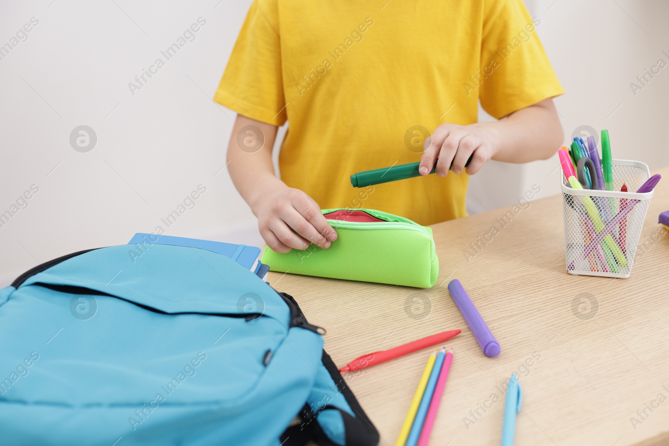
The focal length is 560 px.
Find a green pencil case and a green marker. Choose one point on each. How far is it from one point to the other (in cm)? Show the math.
Green pencil case: pixel (366, 251), depth ≈ 61.5 cm
Green marker: pixel (391, 173), depth ≈ 64.8 cm
Gap across the image ≈ 9.3 cm
Depth gap = 64.8 − 61.5 = 3.3 cm
Distance = √(gap across the image² + depth gap²) = √(9.3² + 3.3²) = 9.9 cm
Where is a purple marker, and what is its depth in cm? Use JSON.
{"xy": [473, 319], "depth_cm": 54.8}
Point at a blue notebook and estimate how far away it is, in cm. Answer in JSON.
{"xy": [209, 245], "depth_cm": 64.7}
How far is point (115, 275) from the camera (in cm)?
53.5
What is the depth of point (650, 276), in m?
0.608
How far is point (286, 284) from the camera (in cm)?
64.6
